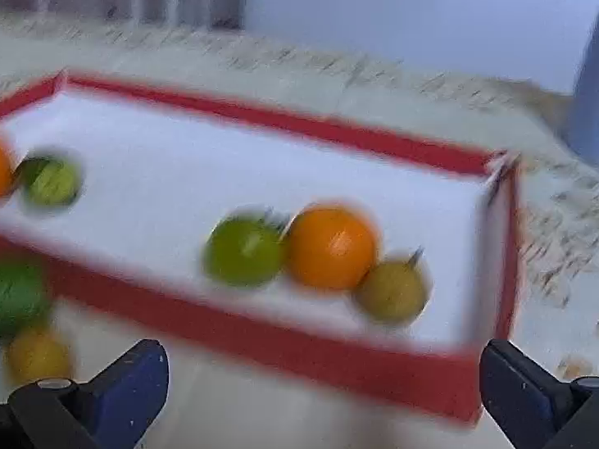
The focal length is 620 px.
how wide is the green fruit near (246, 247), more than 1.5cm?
Yes.
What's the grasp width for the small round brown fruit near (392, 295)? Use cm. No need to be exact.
About 3cm.
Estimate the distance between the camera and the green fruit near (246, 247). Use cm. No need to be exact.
About 25cm.
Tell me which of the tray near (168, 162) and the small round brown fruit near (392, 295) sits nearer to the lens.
The small round brown fruit.
